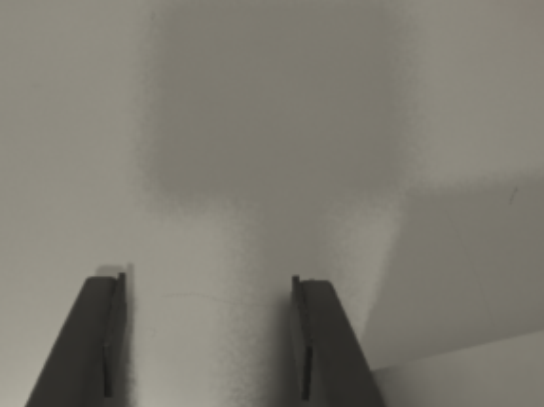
I'm wondering how far point (71, 158) is from point (154, 175). (in millimetres)
Answer: 16 mm
Would you say point (124, 63) sits under 60 mm away from the camera?
A) Yes
B) No
Answer: B
how far point (247, 112) from point (124, 63)
A) 6 mm
B) 26 mm
C) 13 mm
D) 3 mm
Answer: B
